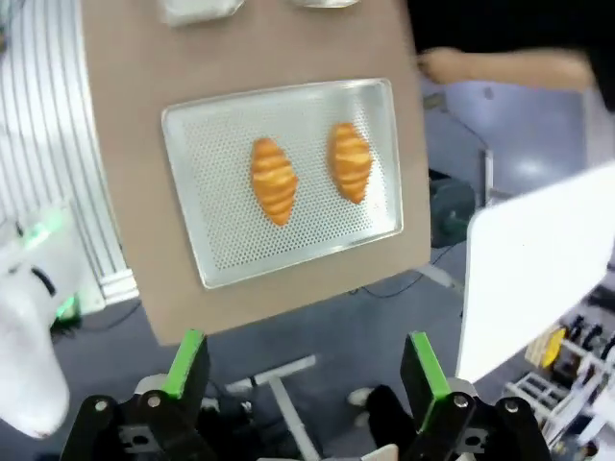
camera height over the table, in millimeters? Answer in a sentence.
It's 563 millimeters up.
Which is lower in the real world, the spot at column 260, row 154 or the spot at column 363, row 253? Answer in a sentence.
It's the spot at column 363, row 253.
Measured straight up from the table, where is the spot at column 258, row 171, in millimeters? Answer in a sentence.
It's 36 millimeters up.
